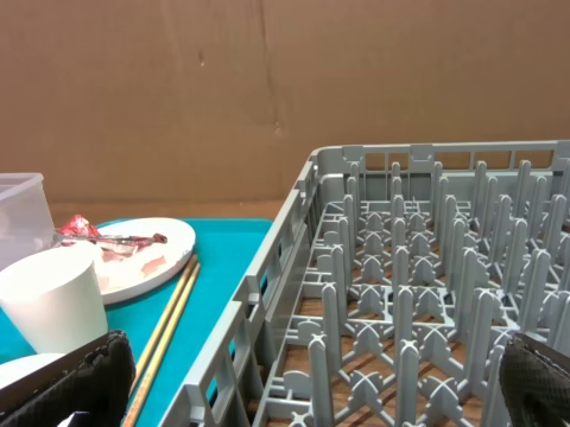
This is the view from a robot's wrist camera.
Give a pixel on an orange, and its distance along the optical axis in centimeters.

orange not visible

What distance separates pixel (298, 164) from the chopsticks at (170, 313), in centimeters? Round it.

32

